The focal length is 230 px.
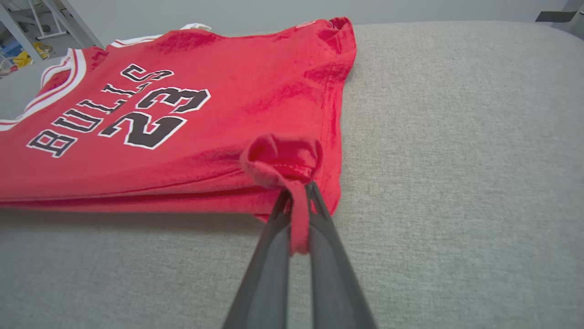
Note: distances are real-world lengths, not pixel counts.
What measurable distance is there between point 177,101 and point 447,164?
0.249 meters

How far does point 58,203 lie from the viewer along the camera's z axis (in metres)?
0.177

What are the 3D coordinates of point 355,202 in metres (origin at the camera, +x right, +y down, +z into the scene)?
(0.044, 0.027, 0.155)

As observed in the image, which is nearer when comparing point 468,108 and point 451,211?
point 451,211

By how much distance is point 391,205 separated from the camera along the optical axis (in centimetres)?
15.1

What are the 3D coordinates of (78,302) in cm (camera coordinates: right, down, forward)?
(-14.6, 9.5, 14.6)

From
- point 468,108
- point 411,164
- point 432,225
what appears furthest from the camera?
point 468,108

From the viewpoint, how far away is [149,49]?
30.4 centimetres

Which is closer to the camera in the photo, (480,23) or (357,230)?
(357,230)

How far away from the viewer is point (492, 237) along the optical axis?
133 millimetres

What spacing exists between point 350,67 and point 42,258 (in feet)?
1.016

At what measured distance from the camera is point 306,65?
0.732 ft

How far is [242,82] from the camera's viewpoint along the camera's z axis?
236 mm

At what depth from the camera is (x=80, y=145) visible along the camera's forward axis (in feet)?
0.665

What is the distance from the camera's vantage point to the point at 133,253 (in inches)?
6.18

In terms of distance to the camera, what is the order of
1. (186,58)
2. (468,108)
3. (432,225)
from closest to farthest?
(432,225)
(468,108)
(186,58)

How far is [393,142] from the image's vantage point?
0.582ft

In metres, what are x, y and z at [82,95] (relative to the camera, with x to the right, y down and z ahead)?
(-0.253, -0.083, 0.262)

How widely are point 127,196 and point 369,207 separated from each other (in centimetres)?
17.5

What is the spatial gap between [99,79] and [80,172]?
0.169 m

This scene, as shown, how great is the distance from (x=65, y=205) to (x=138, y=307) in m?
0.109

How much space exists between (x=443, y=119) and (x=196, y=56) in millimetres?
288

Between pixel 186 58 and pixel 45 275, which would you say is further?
pixel 186 58
